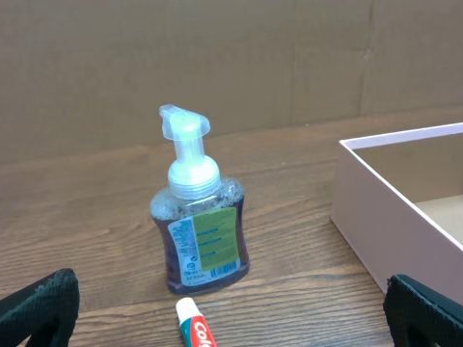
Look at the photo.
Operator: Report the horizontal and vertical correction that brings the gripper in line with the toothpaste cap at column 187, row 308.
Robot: The in-plane displacement between the gripper axis and the toothpaste cap at column 187, row 308 amounts to 1.5 inches to the left and 5.7 inches down.
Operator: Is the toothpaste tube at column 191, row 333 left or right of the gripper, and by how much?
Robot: The TCP must translate sideways to align with the toothpaste tube at column 191, row 333, by 1.3 inches to the left.
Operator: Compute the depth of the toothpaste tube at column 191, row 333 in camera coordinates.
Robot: In camera coordinates, the toothpaste tube at column 191, row 333 has a depth of 9.5 inches.
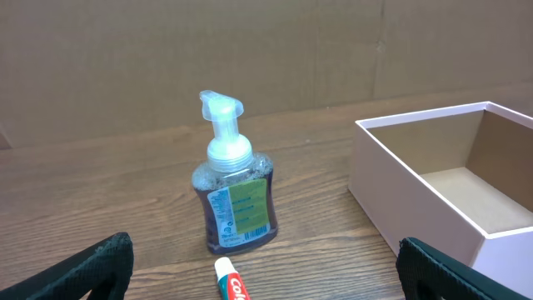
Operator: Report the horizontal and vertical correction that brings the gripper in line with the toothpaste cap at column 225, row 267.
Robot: The in-plane displacement between the gripper axis and the toothpaste cap at column 225, row 267 amounts to 1.6 inches to the left and 5.7 inches down.
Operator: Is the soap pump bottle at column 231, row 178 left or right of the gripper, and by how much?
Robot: The TCP must translate sideways to align with the soap pump bottle at column 231, row 178, by 1.3 inches to the left.
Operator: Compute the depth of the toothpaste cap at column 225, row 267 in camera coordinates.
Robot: In camera coordinates, the toothpaste cap at column 225, row 267 has a depth of 10.3 inches.
